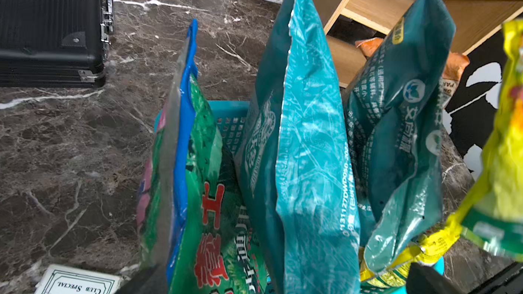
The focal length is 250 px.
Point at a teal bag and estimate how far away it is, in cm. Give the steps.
Position in the image: (392, 95)
Endpoints: (384, 270), (402, 17)
Size in the image = √((402 - 384)² + (270 - 17)²) = 254 px
Actual size ≈ 19.6 cm
Distance from the camera = focal length × actual size / size in the image = 250 × 19.6 / 254 = 19.3 cm
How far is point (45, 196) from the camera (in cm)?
27.6
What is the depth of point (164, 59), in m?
0.424
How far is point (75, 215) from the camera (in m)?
0.279
